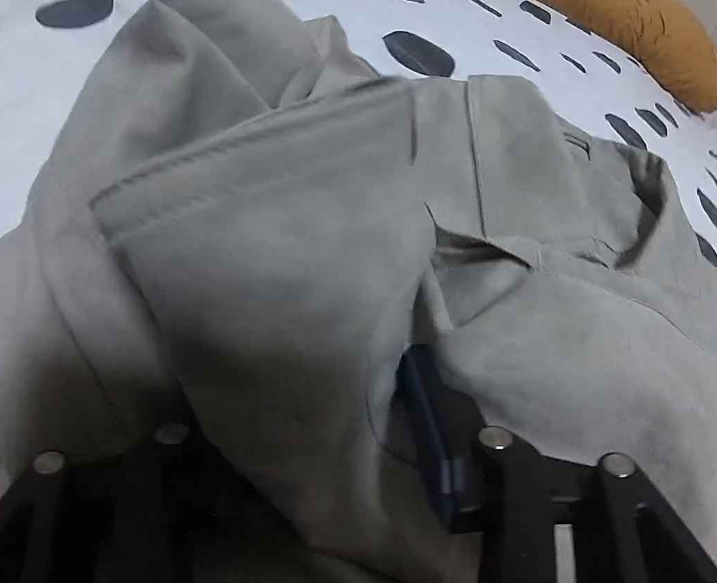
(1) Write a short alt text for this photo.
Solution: Black gripper fingers reach into a crumpled piece of grey clothing on a bed-like surface.
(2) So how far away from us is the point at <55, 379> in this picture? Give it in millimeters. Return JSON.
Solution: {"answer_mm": 84}
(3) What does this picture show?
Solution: A robot's or hand-held gripper's black fingers are at a rumpled grey garment lying on a white sheet with dark spots, with something orange-brown in the top right corner.
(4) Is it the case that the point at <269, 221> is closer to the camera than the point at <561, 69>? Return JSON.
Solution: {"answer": true}
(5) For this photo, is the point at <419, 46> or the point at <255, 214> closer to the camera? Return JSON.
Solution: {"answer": "point at <255, 214>"}
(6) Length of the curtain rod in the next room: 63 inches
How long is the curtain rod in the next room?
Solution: 63 inches
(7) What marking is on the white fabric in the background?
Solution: Dark, irregular oval spots
